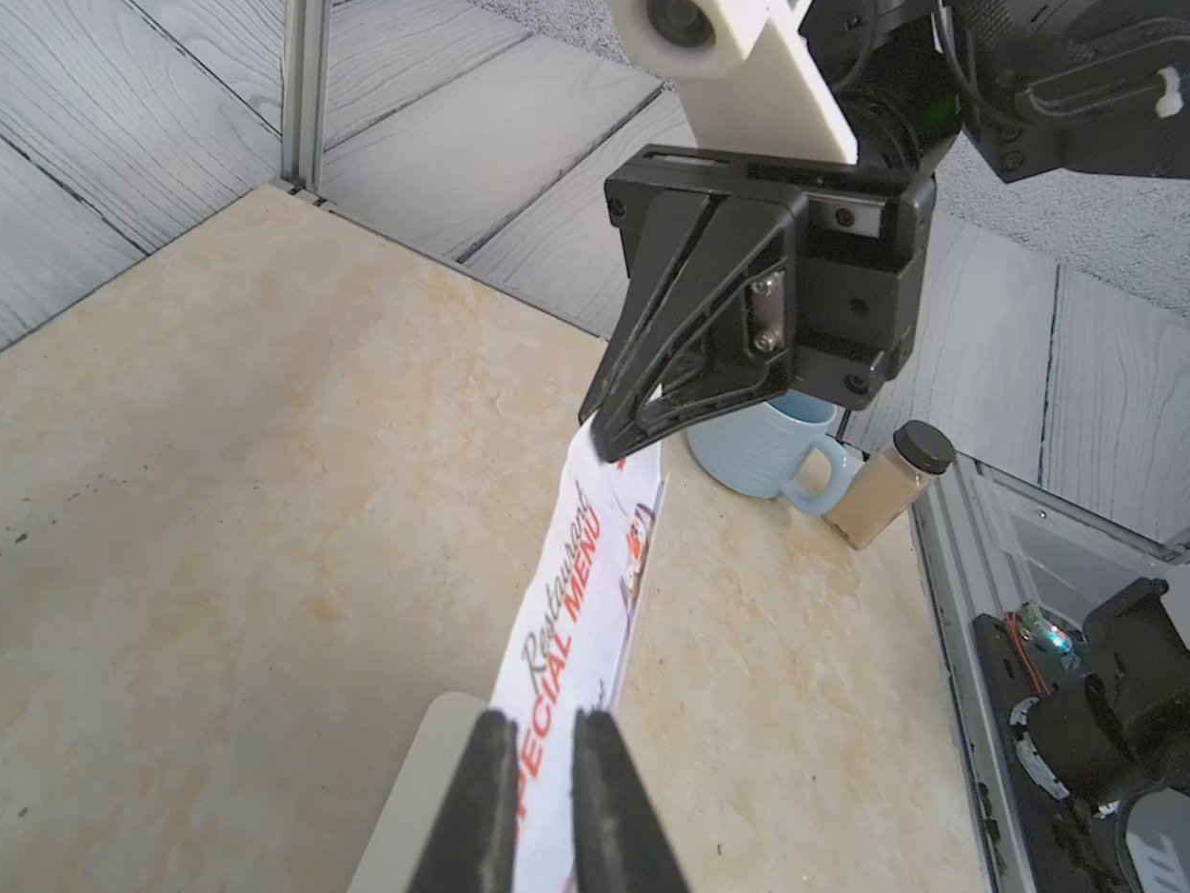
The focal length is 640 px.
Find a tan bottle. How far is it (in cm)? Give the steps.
Pixel: (895, 475)
Edge pixels: (842, 532), (940, 431)
Size in the image = sqrt((940 - 842)^2 + (532 - 431)^2) = 141 px
Physical size ≈ 10.6 cm
Distance from the camera = focal length * physical size / size in the image = 640 * 10.6 / 141 = 48.1 cm
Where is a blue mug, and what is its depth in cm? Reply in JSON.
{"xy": [767, 444], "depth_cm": 50.1}
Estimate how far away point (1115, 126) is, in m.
0.201
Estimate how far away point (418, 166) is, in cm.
67.5
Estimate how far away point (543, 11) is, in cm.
56.7
